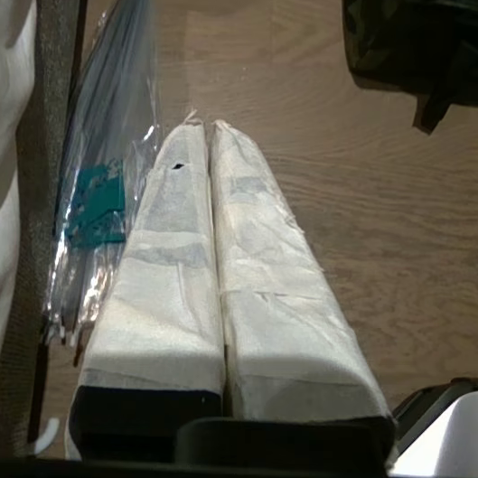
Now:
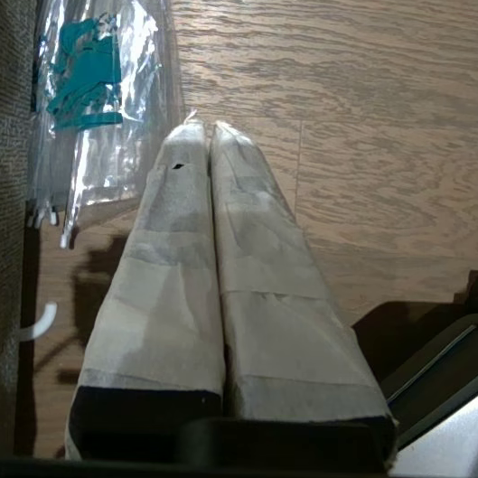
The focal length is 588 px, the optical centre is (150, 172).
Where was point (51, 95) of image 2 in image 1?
[68, 225]
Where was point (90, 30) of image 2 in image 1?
[102, 173]
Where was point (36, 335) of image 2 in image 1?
[38, 451]
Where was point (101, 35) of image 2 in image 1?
[110, 176]
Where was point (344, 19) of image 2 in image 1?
[301, 174]
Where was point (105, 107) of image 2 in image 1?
[111, 230]
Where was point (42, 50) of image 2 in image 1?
[63, 187]
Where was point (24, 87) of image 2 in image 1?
[51, 205]
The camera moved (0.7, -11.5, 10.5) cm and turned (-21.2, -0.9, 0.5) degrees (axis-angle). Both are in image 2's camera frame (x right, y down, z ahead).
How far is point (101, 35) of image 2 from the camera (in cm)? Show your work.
Match in image 1: (110, 176)
Lens distortion: small
Corrected for the turn = (110, 176) rotated by (21.2, 0.9, -0.5) degrees = (116, -51)
Disparity in y = -51 - 35 = -86 px
Pixels from centre = -51 - 172 = -223 px
Depth = (focal length · move down - pixels from centre · move ahead) / disparity = (588 · (-11.5) - (-223) · 10.5) / (-86) = (-6762 - (-2341.5)) / (-86) = -4420.5 / (-86) = 51.4 cm
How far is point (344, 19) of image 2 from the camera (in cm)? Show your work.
Match in image 1: (301, 174)
Lens distortion: small
Corrected for the turn = (301, 174) rotated by (21.2, 0.9, -0.5) degrees = (321, -56)
Disparity in y = -56 - 19 = -75 px
Pixels from centre = -56 - 172 = -228 px
Depth = (focal length · move down - pixels from centre · move ahead) / disparity = (588 · (-11.5) - (-228) · 10.5) / (-75) = (-6762 - (-2394)) / (-75) = -4368 / (-75) = 58.2 cm
